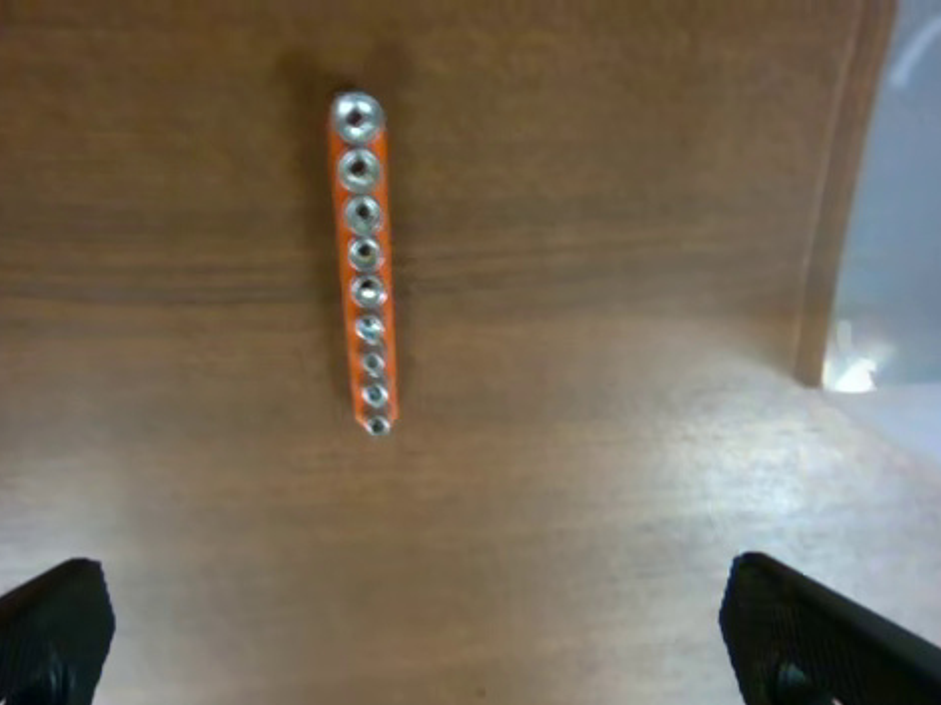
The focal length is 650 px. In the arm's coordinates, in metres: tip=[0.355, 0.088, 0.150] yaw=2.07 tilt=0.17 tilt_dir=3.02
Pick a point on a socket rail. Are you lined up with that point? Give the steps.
Socket rail: pixel (362, 260)
Spot straight below the gripper: (378, 331)
Offset right in the image: about -0.004 m
Offset up in the image: about 0.025 m
Image right, in the arm's axes = (cos(yaw), sin(yaw)) = (cos(2.07), sin(2.07)) = (-0.479, 0.878)
Image up, in the arm's axes = (-sin(yaw), cos(yaw)) = (-0.878, -0.479)
Move = offset right * image right + offset up * image up = -0.004 * (-0.479, 0.878) + 0.025 * (-0.878, -0.479) = (-0.020, -0.015) m
Goal = tip + move = (0.355, 0.088) + (-0.020, -0.015) = (0.335, 0.073) m
Distance to move = sqrt((-0.020)^2 + (-0.015)^2) = 0.025 m
Lined up (within 0.02 m)? 0.025 >= 0.02, so no
